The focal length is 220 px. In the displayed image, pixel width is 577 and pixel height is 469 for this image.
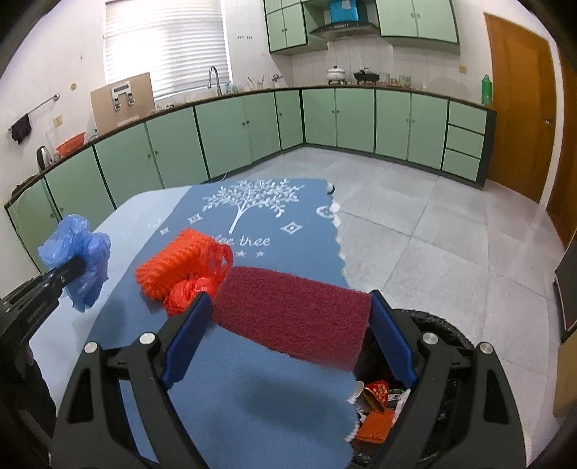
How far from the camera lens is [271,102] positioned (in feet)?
6.53

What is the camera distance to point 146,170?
1381mm

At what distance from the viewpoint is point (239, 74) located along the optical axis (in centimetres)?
207.1

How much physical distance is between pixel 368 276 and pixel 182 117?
5.628ft

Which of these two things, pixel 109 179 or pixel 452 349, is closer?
pixel 452 349

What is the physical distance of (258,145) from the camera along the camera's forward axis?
210.1cm

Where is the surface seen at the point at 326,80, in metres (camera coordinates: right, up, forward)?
(0.484, 2.061, 2.387)

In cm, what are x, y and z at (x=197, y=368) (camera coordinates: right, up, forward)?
(-8.8, -12.5, 16.9)

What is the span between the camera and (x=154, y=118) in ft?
4.12

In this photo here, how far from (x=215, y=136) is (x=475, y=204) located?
2.23m

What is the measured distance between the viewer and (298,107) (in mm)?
2306

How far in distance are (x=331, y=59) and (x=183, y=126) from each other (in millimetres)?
2087

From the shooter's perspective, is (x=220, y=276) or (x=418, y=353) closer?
(x=418, y=353)

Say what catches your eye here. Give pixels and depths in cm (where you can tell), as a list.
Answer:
- wooden door [519, 108]
- red cup [377, 391]: 41.5 cm
- red plastic bag [188, 292]: 19.6 cm
- orange foam net [177, 263]
- black bag [444, 325]: 36.1 cm

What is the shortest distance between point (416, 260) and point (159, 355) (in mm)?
1074

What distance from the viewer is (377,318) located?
0.309 feet

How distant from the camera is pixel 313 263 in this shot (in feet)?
0.89

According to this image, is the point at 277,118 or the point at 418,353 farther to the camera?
the point at 277,118
